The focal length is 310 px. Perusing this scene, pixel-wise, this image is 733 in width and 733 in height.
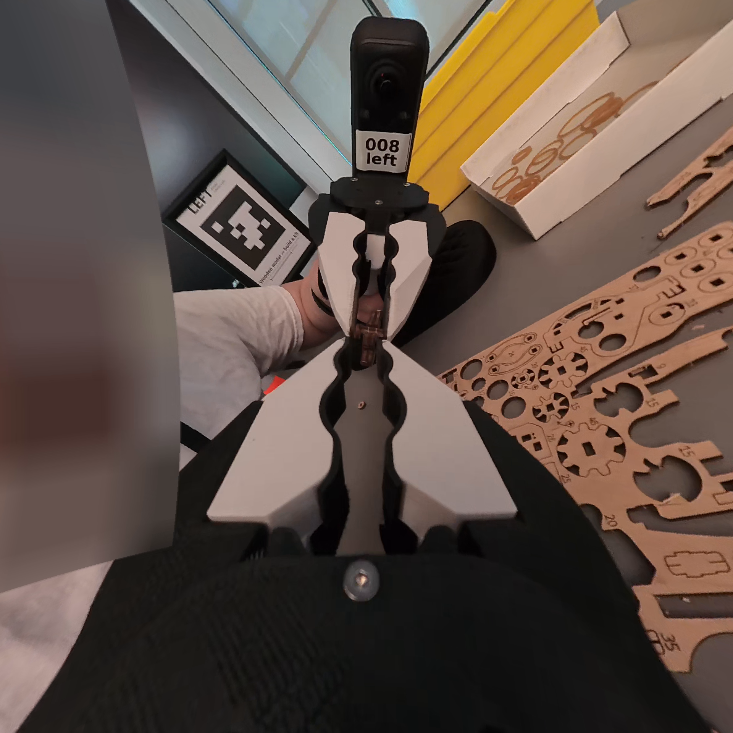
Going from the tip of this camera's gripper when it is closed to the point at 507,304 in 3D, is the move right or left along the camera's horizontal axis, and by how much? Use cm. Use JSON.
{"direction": "right", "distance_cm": 10.0}

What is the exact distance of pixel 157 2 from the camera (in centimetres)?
191.0

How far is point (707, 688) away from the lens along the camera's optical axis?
0.077 m

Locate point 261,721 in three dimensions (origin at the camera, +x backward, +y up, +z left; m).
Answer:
(-0.037, -0.043, 0.013)

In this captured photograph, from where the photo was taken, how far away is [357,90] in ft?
0.621

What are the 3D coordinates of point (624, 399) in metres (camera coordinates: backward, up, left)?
(-0.127, -0.014, -0.106)

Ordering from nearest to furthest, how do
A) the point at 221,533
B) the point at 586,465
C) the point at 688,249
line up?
1. the point at 221,533
2. the point at 586,465
3. the point at 688,249

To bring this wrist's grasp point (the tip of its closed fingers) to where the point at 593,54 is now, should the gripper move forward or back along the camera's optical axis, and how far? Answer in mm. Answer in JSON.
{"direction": "forward", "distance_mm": 139}

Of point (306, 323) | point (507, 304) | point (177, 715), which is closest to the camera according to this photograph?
point (177, 715)

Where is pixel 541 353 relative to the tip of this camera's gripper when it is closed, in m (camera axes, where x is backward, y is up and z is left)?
(-0.013, -0.006, -0.096)

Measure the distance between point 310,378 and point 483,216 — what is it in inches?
11.78

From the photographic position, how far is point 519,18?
289 mm

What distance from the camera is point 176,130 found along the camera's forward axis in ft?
3.827

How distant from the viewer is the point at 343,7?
1966 millimetres

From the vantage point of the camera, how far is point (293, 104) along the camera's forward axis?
2.259m

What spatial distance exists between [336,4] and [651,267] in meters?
2.916

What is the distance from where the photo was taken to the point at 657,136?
188mm

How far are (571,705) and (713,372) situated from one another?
0.129m

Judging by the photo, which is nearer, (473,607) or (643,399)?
(473,607)

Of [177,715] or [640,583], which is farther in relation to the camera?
[640,583]

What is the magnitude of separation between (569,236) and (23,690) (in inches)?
16.91

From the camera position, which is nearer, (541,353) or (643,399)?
(643,399)

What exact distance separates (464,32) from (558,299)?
2717 mm

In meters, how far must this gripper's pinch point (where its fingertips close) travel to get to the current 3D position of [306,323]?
0.344

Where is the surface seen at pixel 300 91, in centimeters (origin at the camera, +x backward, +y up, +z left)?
(-225.7, 201.9, 48.3)

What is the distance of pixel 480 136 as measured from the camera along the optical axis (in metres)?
0.355

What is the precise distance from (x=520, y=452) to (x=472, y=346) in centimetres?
14.7
